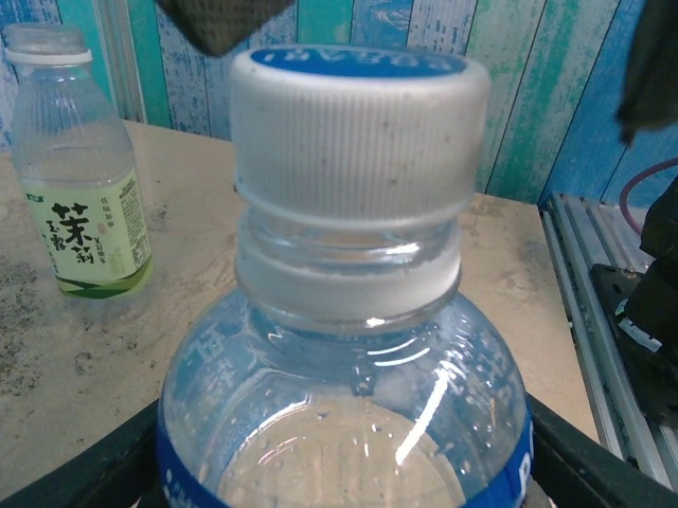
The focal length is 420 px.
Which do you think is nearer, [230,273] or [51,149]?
[51,149]

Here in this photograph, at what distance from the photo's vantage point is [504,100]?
1.877ft

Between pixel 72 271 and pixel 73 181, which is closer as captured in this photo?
pixel 73 181

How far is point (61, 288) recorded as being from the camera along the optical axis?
29.3cm

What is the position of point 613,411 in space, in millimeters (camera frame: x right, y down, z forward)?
(202, 116, 302)

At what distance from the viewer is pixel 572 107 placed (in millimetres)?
555

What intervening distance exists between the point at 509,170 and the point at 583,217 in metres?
0.12

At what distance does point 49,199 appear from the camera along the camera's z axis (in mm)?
249

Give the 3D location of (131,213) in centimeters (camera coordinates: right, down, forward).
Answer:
(-14.3, -2.8, 28.2)

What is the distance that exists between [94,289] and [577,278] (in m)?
0.46

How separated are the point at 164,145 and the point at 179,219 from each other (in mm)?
229

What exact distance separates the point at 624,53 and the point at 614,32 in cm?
2.9

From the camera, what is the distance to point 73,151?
241 mm

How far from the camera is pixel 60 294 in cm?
33.7

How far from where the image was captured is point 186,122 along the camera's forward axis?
2.426 feet

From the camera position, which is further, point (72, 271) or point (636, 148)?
point (636, 148)

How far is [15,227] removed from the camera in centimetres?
40.8
